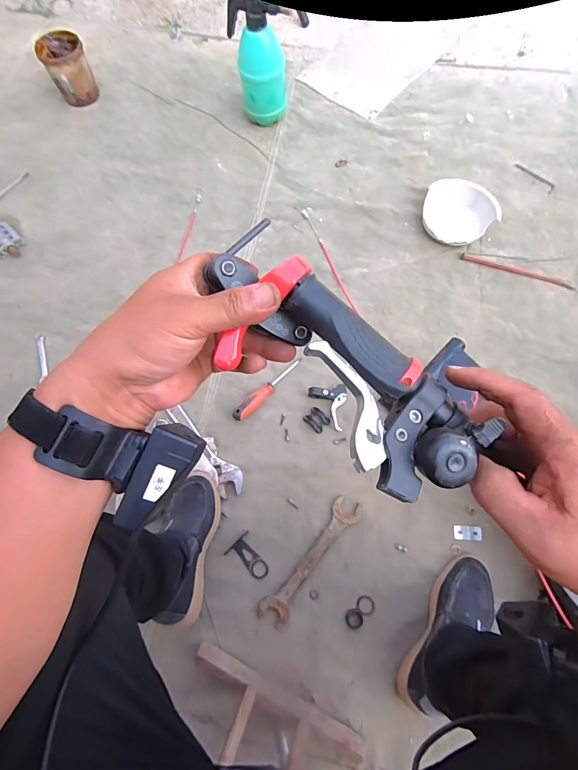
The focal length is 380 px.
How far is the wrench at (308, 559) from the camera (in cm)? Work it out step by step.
Opposite edges: (345, 498), (260, 618)
Actual span parallel to the image plane: about 28.7 cm
Span in the image = sqrt((345 - 260)^2 + (618 - 498)^2) = 147 px
Distance from the camera = focal length * actual span / span in the image = 380 * 28.7 / 147 = 74.2 cm
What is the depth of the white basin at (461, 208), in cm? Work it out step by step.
Opposite edges: (421, 213), (502, 213)
Actual span parallel to the image plane: about 20.5 cm
Span in the image = 502 - 421 = 81 px
Distance from the camera = focal length * actual span / span in the image = 380 * 20.5 / 81 = 96.2 cm
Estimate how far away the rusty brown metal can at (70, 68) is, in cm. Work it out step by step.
Opposite edges: (46, 32), (93, 104)
Actual span parallel to the image plane: about 23.6 cm
Span in the image = sqrt((93 - 46)^2 + (104 - 32)^2) = 86 px
Distance from the camera = focal length * actual span / span in the image = 380 * 23.6 / 86 = 104.3 cm
